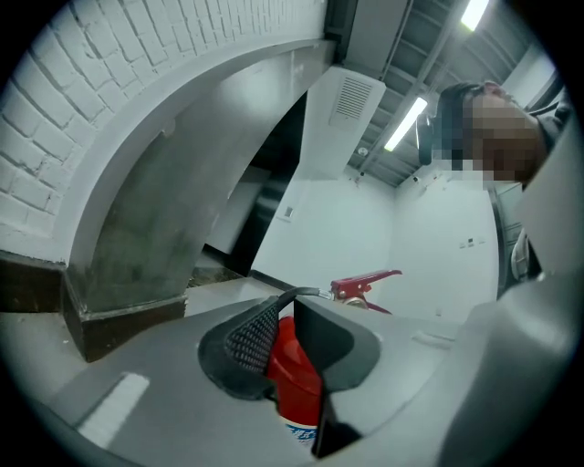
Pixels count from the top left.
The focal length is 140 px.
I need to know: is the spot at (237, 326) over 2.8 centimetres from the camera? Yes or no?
Yes
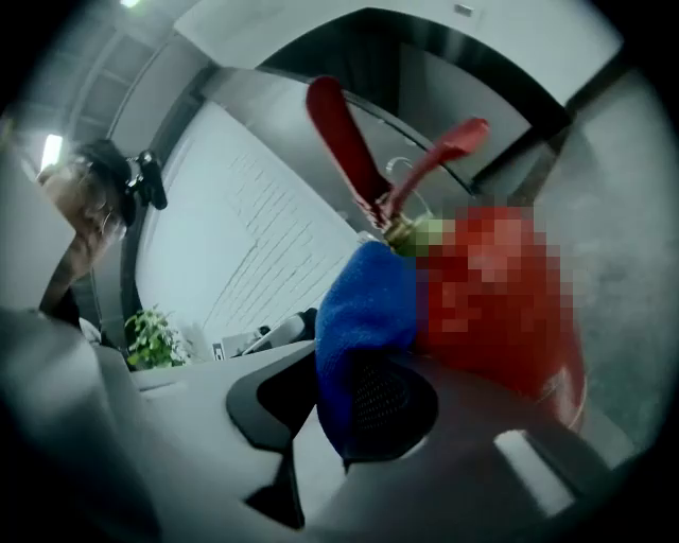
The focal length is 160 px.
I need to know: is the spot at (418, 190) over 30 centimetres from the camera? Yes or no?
Yes
